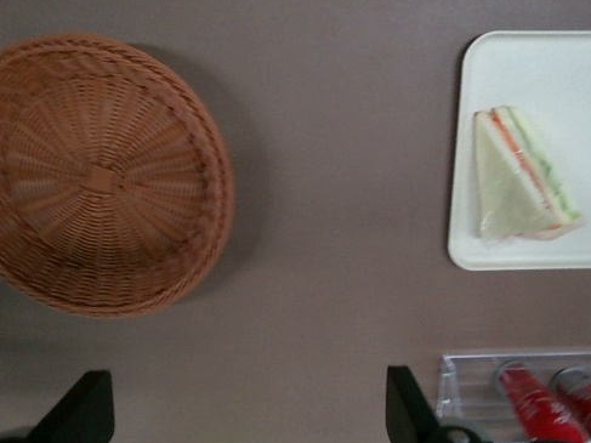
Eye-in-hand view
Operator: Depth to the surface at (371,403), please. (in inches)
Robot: roughly 24.7 inches
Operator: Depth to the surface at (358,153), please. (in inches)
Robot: roughly 20.7 inches
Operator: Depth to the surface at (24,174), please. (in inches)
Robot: roughly 20.6 inches
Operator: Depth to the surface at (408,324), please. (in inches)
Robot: roughly 23.3 inches
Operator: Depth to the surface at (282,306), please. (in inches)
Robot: roughly 23.0 inches
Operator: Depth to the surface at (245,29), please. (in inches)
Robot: roughly 19.2 inches
